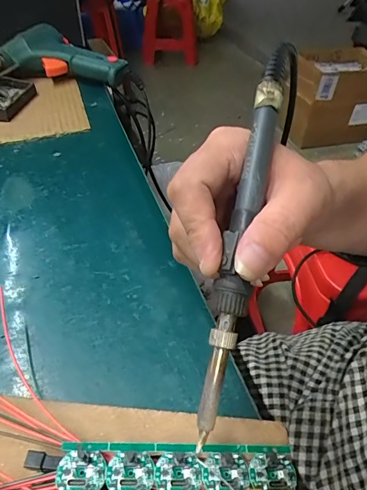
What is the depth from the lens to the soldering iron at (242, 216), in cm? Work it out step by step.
Edge pixels: (287, 43), (196, 450)
Physical size across the line of sight ≈ 20.0 cm
Size in the image = √((287 − 196)² + (450 − 43)²) = 417 px
Focal length ≈ 380 px
Distance = focal length × physical size / size in the image = 380 × 20.0 / 417 = 18.2 cm
